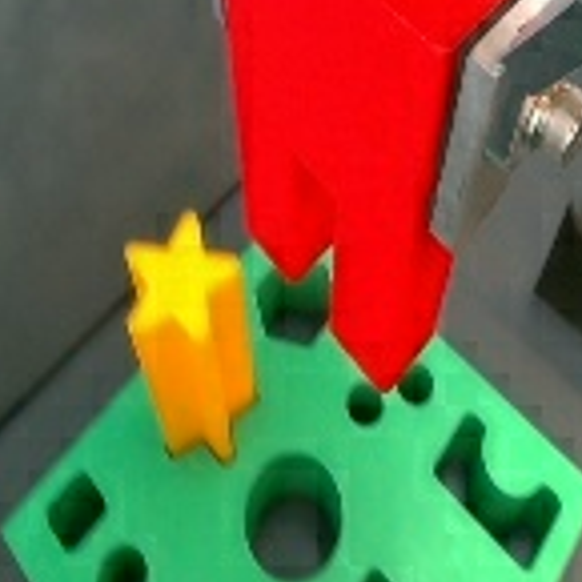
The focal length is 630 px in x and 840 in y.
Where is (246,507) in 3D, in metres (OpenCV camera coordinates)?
(-0.024, 0.088, 0.353)

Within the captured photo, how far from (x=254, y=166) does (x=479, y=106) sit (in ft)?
0.296

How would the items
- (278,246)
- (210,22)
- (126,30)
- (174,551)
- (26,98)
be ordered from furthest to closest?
1. (210,22)
2. (126,30)
3. (26,98)
4. (174,551)
5. (278,246)

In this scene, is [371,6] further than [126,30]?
No

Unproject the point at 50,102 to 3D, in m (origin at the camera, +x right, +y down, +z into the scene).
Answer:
(-0.161, -0.095, 0.417)

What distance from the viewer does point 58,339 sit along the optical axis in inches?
17.09

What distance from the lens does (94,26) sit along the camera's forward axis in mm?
428

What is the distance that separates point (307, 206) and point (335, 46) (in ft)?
0.213

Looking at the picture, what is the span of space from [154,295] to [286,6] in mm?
168

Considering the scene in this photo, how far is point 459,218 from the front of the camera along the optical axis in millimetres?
130

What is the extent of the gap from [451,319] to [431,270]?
0.977 feet

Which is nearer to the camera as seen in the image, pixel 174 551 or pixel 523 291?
pixel 174 551

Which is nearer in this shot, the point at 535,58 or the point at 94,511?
the point at 535,58

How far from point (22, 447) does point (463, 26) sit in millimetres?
387

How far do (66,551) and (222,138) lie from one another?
249 millimetres

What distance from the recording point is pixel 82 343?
44.5 cm

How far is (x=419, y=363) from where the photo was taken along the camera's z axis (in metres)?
0.381

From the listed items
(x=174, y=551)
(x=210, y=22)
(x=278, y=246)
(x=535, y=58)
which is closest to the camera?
(x=535, y=58)

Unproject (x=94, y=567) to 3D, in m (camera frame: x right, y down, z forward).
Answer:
(-0.101, 0.107, 0.336)

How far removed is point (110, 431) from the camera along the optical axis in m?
0.366

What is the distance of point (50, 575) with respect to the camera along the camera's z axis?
33.5cm

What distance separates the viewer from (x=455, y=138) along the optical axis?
11.8 cm

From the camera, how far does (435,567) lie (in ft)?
1.089
